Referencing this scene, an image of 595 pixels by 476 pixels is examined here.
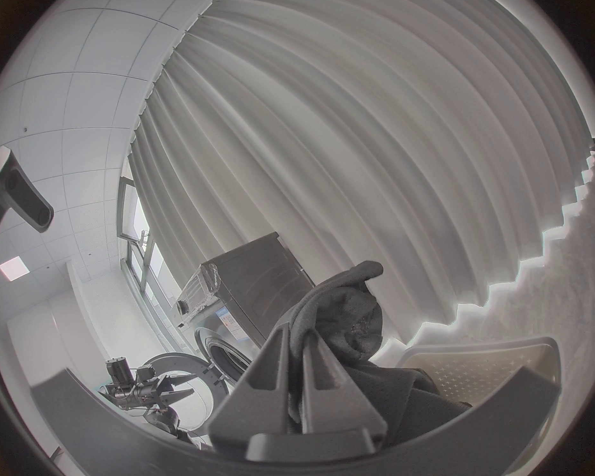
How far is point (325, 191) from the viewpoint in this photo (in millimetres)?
666

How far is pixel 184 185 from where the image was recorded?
0.974 meters

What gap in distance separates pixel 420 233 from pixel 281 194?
0.620 meters

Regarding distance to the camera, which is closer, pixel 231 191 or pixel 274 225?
pixel 274 225

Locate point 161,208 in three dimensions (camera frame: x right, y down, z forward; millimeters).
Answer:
(-1146, -248, 1132)

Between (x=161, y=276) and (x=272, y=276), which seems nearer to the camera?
(x=272, y=276)

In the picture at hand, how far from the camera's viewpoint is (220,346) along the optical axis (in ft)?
1.636

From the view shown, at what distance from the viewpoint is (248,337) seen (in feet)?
1.290

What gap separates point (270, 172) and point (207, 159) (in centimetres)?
46.5

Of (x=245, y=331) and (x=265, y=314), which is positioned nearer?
(x=245, y=331)

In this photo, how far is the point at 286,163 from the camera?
0.656m

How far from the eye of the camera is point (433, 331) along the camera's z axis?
1.946 feet

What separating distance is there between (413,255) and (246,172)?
82.5cm

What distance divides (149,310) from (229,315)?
4.128 m

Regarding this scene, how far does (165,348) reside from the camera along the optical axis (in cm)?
260.2

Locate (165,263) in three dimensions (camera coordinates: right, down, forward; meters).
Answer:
(-1.233, 0.237, 1.286)

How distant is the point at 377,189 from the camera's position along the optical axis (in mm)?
543

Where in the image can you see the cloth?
[345, 312]
